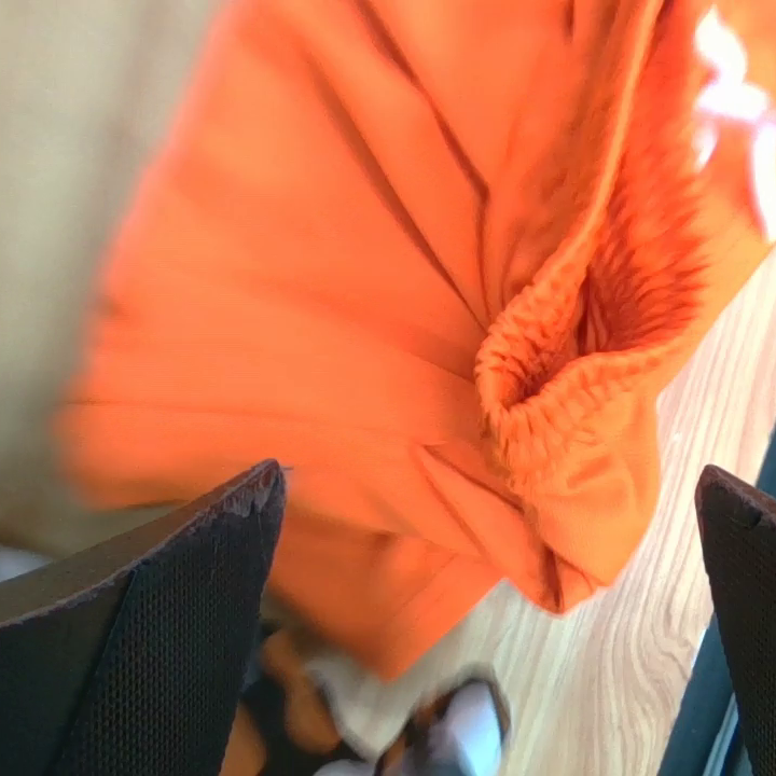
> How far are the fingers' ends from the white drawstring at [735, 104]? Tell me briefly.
149 millimetres.
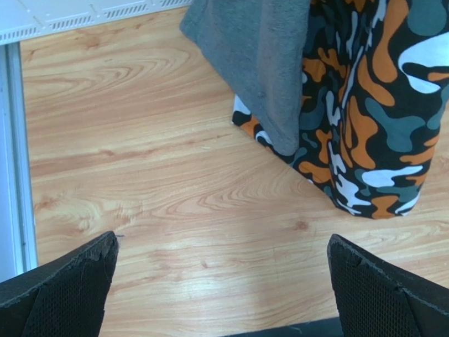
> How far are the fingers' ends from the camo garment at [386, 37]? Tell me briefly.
173 millimetres.
